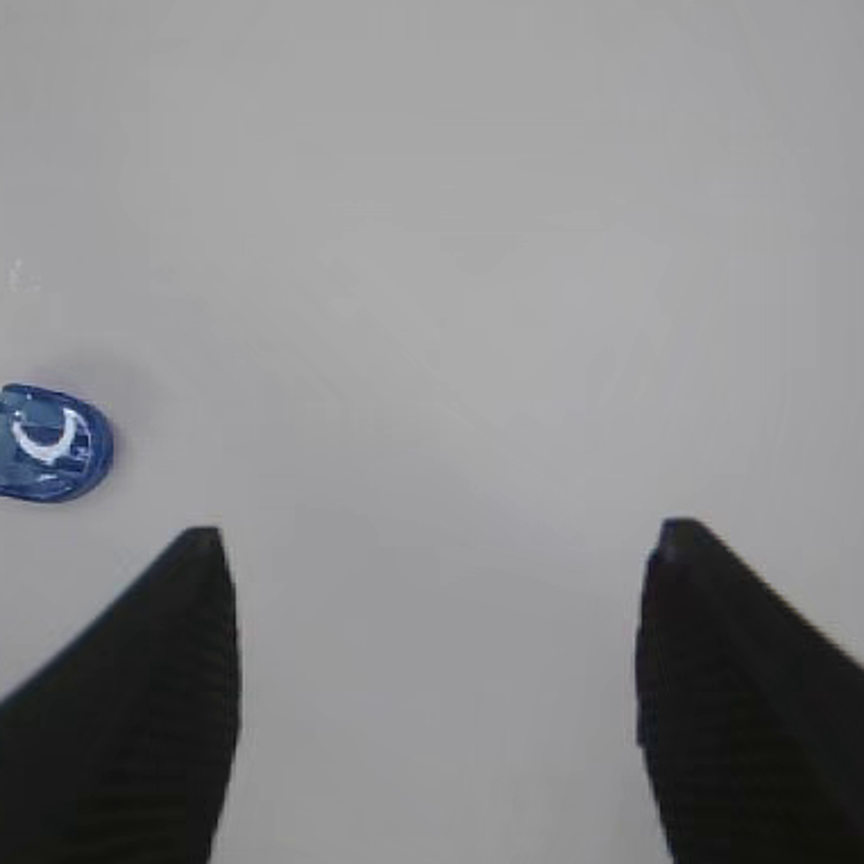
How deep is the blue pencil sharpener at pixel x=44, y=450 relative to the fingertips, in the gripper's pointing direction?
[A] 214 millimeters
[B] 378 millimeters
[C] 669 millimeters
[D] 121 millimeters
A
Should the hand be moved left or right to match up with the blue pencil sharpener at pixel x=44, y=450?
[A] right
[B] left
B
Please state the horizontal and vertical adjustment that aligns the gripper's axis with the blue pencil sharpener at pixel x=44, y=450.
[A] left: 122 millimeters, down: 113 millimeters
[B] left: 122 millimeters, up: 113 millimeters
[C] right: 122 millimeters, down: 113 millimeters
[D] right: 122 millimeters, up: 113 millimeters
A
